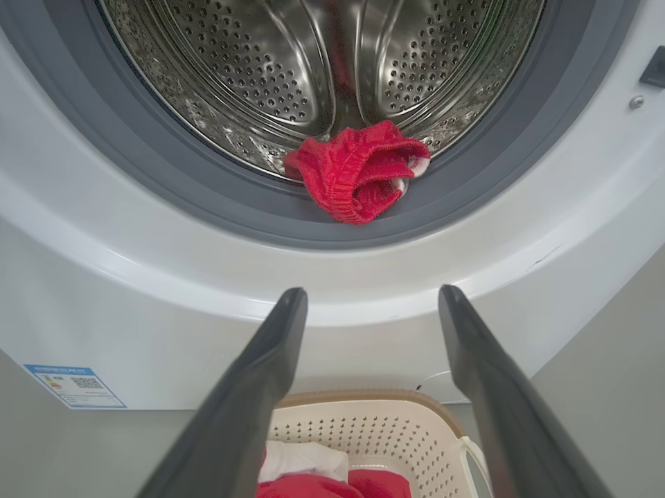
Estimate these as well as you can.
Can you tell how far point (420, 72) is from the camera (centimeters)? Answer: Around 45.2cm.
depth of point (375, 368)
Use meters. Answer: Roughly 0.368m from the viewpoint.
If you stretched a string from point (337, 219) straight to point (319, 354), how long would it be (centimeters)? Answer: Looks like 16.1cm.
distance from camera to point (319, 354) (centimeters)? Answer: I'd say 34.3cm.
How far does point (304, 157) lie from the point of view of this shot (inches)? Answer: It's roughly 10.0in from the lens.
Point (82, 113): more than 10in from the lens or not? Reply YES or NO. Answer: NO.
